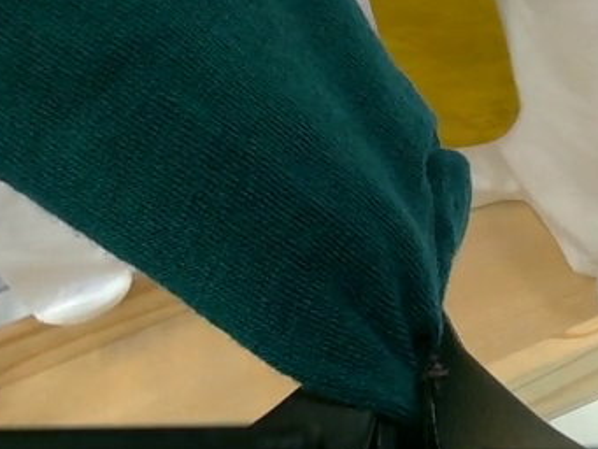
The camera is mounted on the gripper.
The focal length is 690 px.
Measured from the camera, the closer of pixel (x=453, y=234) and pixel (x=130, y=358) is pixel (x=453, y=234).
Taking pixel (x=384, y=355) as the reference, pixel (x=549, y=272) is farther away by 14.5 in.
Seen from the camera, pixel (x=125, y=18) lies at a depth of 3.4 in.
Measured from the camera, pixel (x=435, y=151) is 4.5 in away.
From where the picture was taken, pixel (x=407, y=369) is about 3.8 in away.
